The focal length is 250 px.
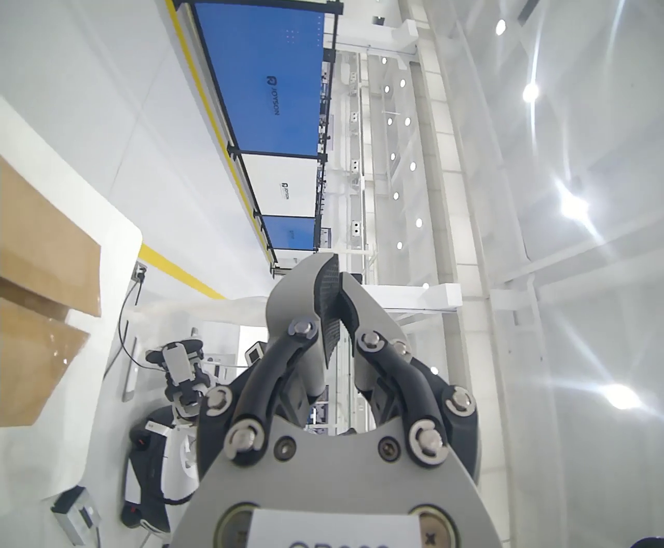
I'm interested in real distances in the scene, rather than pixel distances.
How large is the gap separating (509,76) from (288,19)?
8.392 m

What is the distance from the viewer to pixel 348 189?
354.29 inches

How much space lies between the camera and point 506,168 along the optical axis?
24.330 ft

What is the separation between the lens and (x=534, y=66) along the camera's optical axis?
6.055m

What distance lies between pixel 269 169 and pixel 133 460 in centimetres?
307.2

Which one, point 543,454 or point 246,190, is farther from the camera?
point 543,454

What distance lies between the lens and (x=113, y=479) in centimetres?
127.6

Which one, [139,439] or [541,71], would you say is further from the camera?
[541,71]

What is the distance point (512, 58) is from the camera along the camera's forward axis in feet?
21.562

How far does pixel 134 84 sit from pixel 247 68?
1052 mm

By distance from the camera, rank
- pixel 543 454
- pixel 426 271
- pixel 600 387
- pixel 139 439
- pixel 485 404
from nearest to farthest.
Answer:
1. pixel 139 439
2. pixel 600 387
3. pixel 543 454
4. pixel 485 404
5. pixel 426 271

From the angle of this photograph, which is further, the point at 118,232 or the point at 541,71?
the point at 541,71

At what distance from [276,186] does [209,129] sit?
4.140 ft

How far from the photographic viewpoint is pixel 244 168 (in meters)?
3.156

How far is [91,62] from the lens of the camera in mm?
990

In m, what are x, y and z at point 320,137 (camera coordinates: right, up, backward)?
(-0.200, 1.520, -2.718)

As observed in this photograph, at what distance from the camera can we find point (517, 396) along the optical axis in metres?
6.867

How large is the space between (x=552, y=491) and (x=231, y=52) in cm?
1007.0

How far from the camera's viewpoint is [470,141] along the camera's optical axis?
8299mm

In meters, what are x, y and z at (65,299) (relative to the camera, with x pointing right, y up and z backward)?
(-0.332, -0.030, -0.280)

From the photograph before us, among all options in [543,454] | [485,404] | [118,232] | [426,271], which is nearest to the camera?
[118,232]

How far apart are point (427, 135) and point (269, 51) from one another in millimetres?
8666

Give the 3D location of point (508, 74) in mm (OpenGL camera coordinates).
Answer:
(4988, 5899, -6821)
